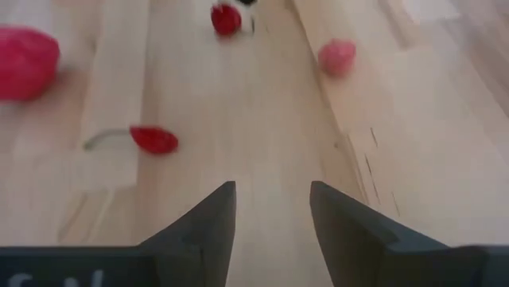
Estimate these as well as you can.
1. Which side should I shove the red cloth at pixel 29,48 from, left or right, so it slides out of the frame across the closer side edge? Return JSON.
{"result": "right"}
2. Is it true that the red cloth at pixel 29,48 is anywhere but the left half of the image? Return JSON.
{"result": "no"}
